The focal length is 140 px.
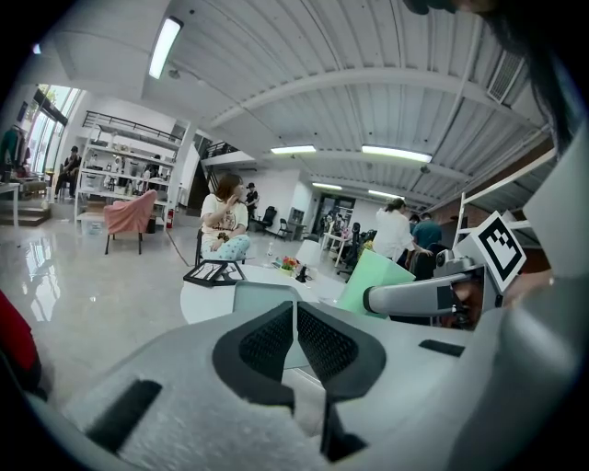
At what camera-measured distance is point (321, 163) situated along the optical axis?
13.398 ft

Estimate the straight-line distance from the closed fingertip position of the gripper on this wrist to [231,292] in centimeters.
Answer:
42.4

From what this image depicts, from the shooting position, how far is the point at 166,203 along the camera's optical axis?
7.714 ft

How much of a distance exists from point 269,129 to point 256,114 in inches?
21.98

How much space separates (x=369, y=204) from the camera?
503.1cm

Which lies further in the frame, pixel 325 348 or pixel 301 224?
pixel 301 224

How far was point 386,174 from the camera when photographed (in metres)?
3.441

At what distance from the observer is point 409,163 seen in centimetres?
241.0

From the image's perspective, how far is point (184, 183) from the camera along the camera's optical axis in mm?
4228

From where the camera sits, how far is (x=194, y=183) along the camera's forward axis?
181.45 inches

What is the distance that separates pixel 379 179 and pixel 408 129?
2.543 metres

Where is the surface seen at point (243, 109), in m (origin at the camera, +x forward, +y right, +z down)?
(2.027, -0.976, -2.408)

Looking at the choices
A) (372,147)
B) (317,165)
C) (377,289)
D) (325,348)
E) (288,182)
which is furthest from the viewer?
(288,182)

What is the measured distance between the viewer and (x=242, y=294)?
0.437m

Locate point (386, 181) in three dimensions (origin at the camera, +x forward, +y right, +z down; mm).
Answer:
(3892, 2972, -1732)

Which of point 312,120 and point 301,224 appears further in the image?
point 301,224

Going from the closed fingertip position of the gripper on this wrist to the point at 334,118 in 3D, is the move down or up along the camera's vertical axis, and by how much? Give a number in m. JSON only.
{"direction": "up", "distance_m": 2.157}

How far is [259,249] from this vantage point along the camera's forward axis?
126.19 inches

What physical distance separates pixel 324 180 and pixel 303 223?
6.040 feet

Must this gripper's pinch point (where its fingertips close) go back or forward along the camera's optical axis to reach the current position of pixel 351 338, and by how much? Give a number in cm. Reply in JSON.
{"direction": "back", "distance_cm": 5.5}

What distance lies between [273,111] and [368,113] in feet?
5.719

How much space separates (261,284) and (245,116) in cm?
353.4

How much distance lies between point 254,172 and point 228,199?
505.3 cm

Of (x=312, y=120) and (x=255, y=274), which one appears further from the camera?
(x=312, y=120)

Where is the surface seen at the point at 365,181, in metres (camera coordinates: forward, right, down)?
(4.450, 2.524, -1.889)

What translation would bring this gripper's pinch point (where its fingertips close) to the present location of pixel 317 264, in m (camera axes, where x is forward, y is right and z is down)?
(1.055, 0.184, 0.201)

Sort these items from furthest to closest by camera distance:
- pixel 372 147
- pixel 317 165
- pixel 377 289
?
pixel 317 165, pixel 372 147, pixel 377 289
